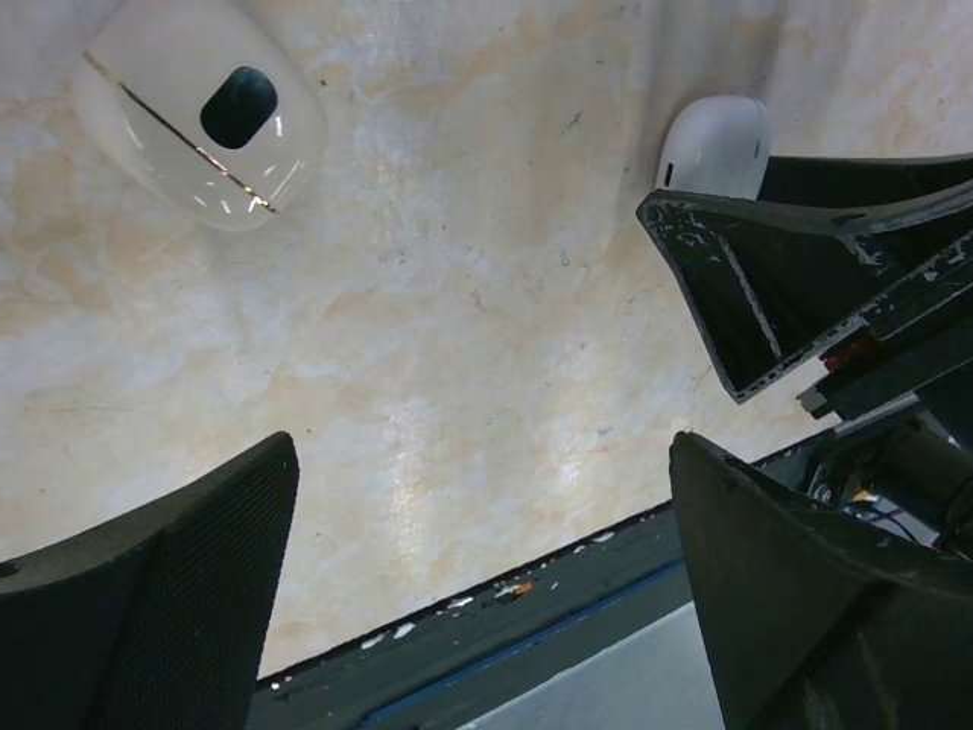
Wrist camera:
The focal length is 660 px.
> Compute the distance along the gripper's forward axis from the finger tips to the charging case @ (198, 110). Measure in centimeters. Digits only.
5.5
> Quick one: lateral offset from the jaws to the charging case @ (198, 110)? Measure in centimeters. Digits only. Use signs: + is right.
-6.4
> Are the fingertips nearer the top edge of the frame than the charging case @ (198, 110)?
no
